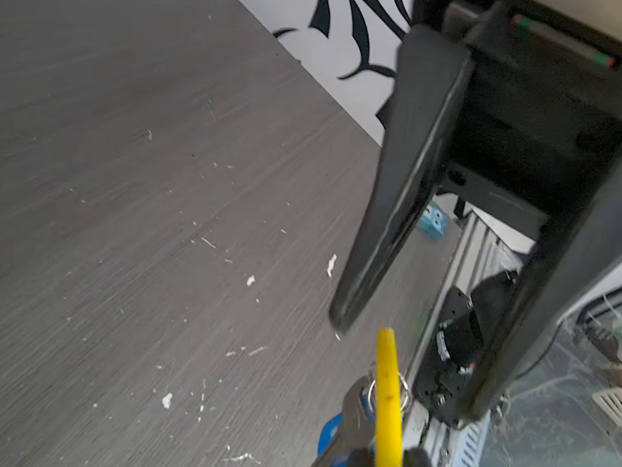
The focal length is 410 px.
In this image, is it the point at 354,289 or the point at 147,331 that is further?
the point at 147,331

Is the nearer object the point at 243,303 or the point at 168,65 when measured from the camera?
the point at 243,303

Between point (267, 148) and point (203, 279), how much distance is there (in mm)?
215

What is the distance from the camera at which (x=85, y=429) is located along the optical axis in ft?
1.10

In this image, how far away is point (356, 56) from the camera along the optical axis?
2.451ft

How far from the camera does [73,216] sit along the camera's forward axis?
41.4cm

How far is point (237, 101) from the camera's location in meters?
0.60

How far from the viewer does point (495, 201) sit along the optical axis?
0.15m

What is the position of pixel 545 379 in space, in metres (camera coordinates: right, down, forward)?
(0.379, 0.221, 0.609)

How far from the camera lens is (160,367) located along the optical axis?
0.38m

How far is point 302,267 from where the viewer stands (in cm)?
50.6

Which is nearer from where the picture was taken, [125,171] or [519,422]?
[125,171]

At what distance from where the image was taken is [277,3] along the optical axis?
0.78 metres

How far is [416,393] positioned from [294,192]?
0.941 ft

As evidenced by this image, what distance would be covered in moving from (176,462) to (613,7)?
0.38m

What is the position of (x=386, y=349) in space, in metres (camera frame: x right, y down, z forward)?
(0.022, 0.031, 0.116)

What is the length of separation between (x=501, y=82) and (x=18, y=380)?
367mm

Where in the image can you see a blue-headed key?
[341, 436]
